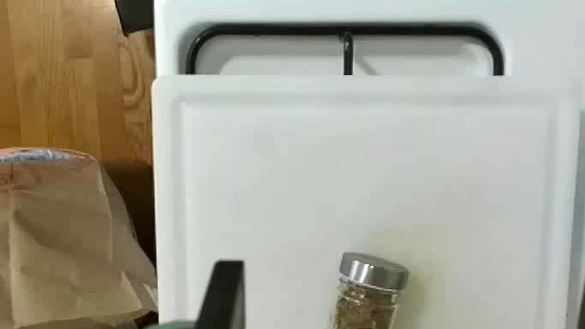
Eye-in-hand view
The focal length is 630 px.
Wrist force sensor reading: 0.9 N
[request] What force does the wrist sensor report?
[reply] 0.9 N
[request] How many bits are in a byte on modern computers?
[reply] Eight bits
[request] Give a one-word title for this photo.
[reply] Kitchen
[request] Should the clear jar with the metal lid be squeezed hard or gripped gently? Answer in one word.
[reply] Gently
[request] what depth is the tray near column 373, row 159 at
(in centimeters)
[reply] 42.8 centimeters
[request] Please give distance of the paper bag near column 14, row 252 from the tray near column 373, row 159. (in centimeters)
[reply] 37.6 centimeters
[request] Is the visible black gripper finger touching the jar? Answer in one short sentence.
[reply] No, there is a gap between the finger and the jar.
